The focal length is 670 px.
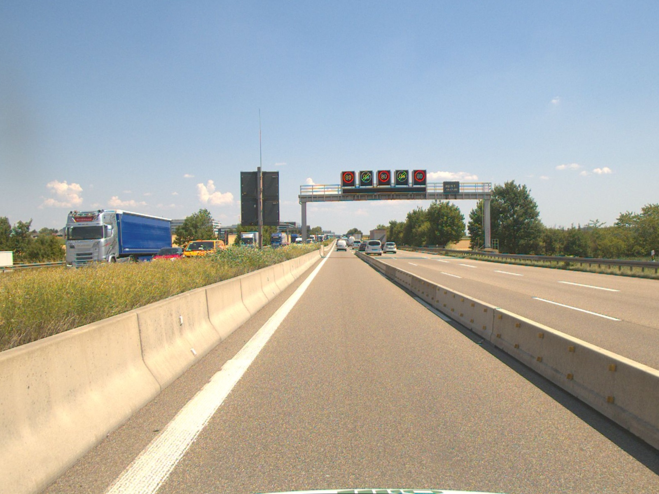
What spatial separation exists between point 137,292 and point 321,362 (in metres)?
2.45

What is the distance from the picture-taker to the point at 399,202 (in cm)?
7113

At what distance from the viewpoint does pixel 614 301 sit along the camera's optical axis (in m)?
18.4

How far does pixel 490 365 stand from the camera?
27.5ft

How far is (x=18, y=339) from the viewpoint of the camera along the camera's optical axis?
528cm

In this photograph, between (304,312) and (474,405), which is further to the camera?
(304,312)

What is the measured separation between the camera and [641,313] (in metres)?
14.9

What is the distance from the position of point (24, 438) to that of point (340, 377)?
13.4 feet

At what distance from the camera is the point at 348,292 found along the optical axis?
21625 mm

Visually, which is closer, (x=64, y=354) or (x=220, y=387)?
(x=64, y=354)

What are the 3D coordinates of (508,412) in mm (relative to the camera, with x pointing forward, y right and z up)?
(6064, 1644, -1453)

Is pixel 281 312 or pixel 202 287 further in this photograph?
pixel 281 312

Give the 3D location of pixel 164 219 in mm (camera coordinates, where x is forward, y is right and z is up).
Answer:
(55400, -13561, 2146)

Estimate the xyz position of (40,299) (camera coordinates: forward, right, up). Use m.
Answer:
(6.62, -2.82, -0.49)

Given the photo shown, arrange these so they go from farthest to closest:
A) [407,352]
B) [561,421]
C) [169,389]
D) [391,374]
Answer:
1. [407,352]
2. [391,374]
3. [169,389]
4. [561,421]

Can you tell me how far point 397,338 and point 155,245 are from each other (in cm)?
4366

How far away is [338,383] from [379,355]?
6.35ft

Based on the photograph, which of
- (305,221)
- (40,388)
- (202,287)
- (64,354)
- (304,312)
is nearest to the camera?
(40,388)

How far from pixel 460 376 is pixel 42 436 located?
478cm

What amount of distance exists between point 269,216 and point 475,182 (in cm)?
4390

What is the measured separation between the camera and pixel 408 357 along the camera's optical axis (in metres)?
9.01

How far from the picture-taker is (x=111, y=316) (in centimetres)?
674

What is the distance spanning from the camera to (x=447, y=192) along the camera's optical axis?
7132 centimetres
